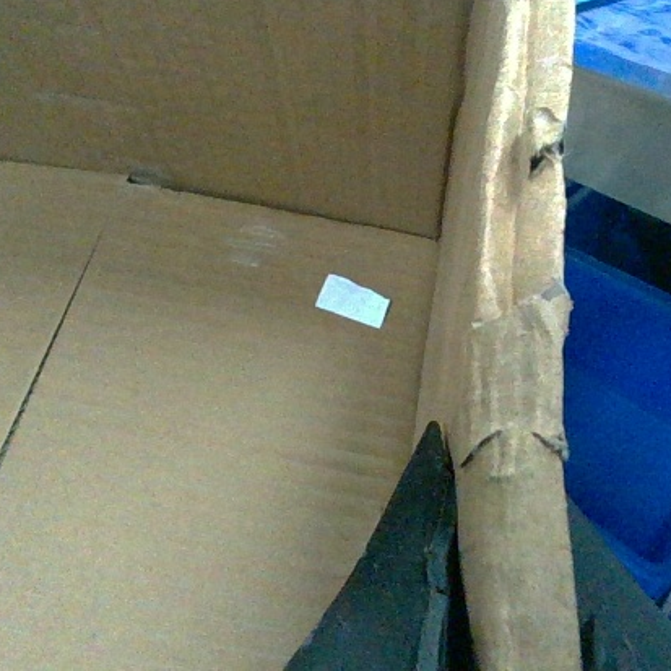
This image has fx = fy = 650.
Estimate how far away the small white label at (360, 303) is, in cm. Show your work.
Actual size ~ 3.1 cm
Opposite edges: (322, 289), (386, 313)
Size in pixels = sqrt((386 - 322)**2 + (313 - 289)**2) = 68 px
Depth = focal length * actual size / size in pixels = 650 * 3.1 / 68 = 29.6 cm
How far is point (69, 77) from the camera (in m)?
0.264
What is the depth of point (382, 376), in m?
0.270
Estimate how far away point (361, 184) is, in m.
0.287
